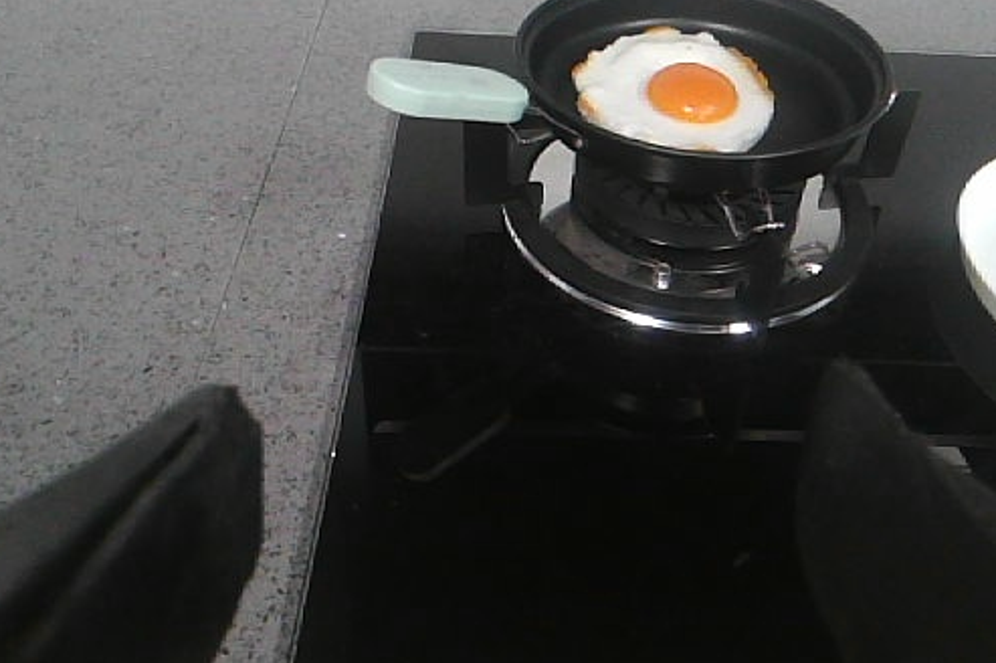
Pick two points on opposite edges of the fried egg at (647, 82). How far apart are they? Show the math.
Actual size ≈ 9.0 cm
Edges: (575, 70), (772, 105)
Size in the image = √((772 - 575)² + (105 - 70)²) = 200 px
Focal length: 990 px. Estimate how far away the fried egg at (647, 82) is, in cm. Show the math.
Distance from the camera = focal length · actual size / size in the image = 990 · 9.0 / 200 = 44.5 cm
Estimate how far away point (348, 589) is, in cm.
32.9
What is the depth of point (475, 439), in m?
0.377
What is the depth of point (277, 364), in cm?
40.5
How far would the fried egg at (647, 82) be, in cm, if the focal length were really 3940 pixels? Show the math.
Distance from the camera = focal length · actual size / size in the image = 3940 · 9.0 / 200 = 177.3 cm
